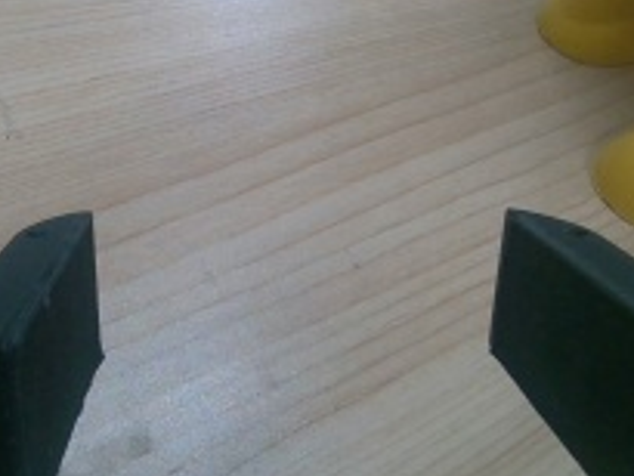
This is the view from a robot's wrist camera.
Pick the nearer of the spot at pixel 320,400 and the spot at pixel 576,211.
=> spot at pixel 320,400
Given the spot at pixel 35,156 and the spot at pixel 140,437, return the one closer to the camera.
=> spot at pixel 140,437
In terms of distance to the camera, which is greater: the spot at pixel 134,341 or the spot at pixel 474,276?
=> spot at pixel 474,276
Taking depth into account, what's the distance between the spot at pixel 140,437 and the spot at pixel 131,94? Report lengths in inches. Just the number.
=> 4.0
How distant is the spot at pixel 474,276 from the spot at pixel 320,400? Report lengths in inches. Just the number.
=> 2.3
